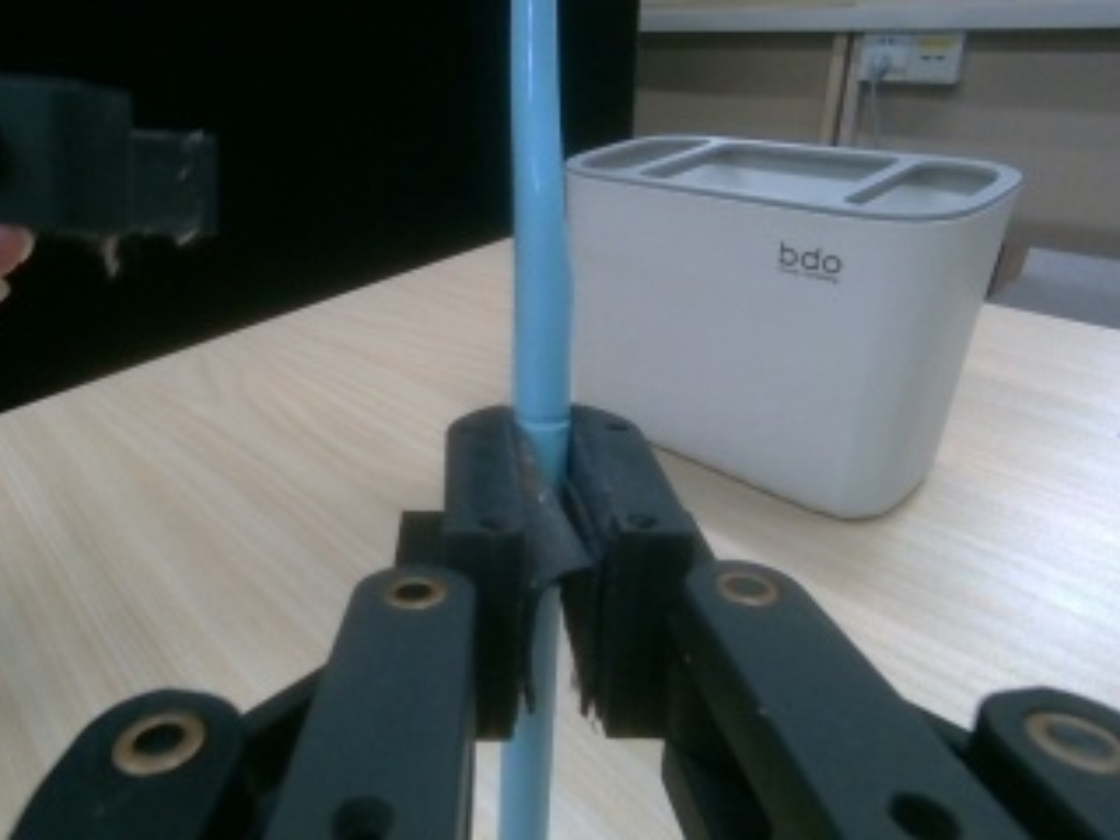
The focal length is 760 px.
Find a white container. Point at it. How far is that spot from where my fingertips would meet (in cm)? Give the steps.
Where the fingertips would meet: at (527, 464), depth ≈ 11.2 cm
White container: at (785, 264), depth ≈ 24.1 cm
Ahead = object depth − fingertip depth = 24.1 − 11.2 = 12.9 cm
Right of the fingertips ≈ 9.2 cm
Down from the fingertips ≈ -5.6 cm
Total distance = √(ahead² + right² + down²) = √(12.9² + 9.2² + (-5.6)²) = 16.8 cm
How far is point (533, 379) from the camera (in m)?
0.080
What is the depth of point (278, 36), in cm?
72.2
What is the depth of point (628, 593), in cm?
7.2
